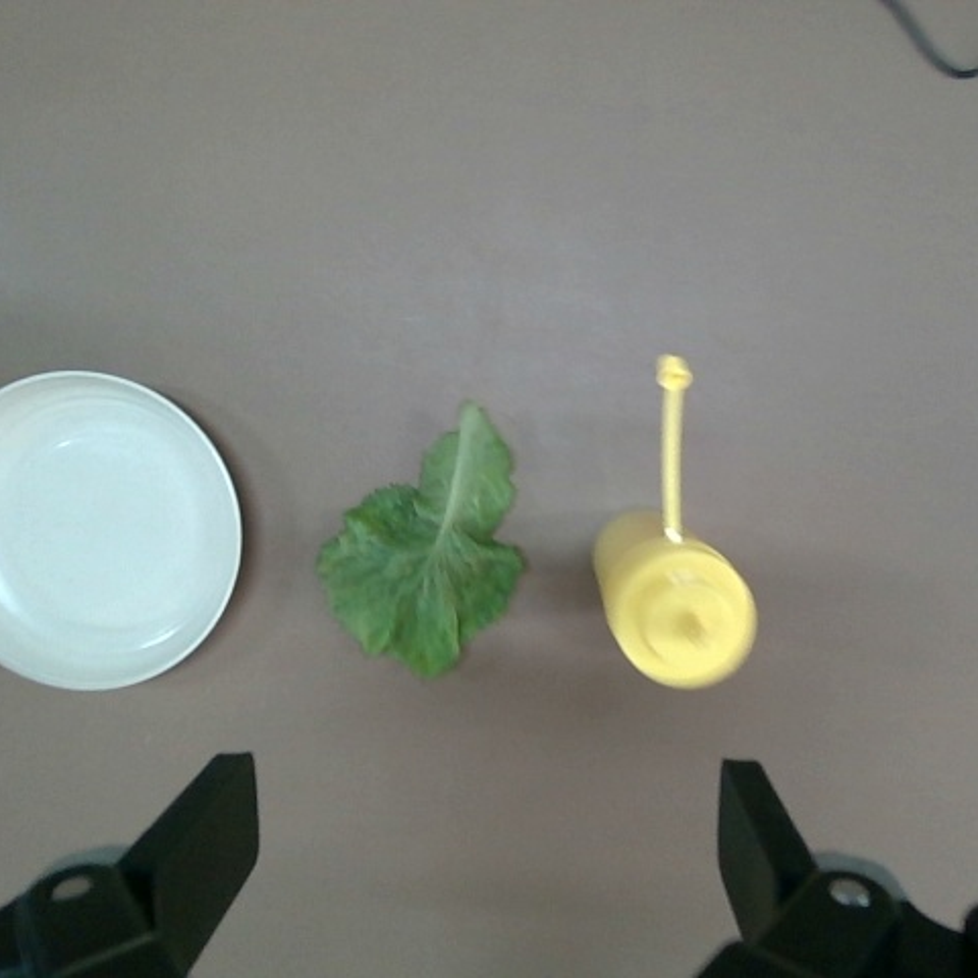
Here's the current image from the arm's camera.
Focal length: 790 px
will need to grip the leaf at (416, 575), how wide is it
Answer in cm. 13.8 centimeters
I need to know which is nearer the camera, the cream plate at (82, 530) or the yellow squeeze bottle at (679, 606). the yellow squeeze bottle
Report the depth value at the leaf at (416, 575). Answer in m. 0.493 meters
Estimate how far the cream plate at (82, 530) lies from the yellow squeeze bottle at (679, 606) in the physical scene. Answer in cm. 39.3 centimeters
